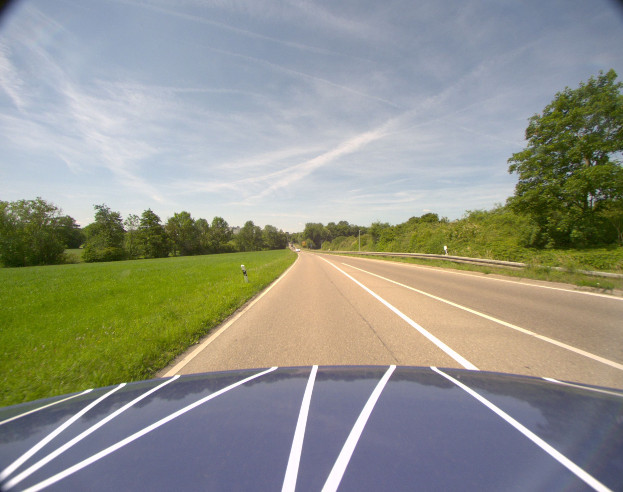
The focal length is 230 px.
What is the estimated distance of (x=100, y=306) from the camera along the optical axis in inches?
293

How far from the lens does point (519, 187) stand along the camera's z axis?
13689 millimetres

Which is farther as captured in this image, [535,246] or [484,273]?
[535,246]

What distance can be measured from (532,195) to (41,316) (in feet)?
67.5

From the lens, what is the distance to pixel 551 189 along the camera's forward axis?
11.2 m

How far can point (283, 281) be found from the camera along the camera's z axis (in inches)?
464

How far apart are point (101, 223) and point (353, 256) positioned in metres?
66.3

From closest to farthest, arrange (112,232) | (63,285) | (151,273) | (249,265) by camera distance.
(63,285) < (151,273) < (249,265) < (112,232)

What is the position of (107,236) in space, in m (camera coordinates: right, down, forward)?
(-55.15, -2.50, 63.65)

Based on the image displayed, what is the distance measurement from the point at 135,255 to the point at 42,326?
78870 mm

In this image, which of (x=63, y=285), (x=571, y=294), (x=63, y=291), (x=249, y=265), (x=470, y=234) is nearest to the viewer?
(x=571, y=294)

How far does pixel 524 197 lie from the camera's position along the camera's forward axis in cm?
1239

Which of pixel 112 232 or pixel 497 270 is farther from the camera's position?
pixel 112 232

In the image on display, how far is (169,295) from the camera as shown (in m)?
9.11

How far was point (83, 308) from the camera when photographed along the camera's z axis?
280 inches

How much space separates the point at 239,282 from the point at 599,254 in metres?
16.9

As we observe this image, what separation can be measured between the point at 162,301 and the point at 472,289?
10543 mm

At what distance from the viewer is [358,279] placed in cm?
1123

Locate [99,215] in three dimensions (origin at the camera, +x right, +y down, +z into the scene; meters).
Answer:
(-57.55, -8.30, 63.98)

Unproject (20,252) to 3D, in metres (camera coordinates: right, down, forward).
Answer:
(-52.89, 1.21, 43.07)

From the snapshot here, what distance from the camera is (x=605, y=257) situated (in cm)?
1013

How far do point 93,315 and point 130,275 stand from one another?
34.9 feet
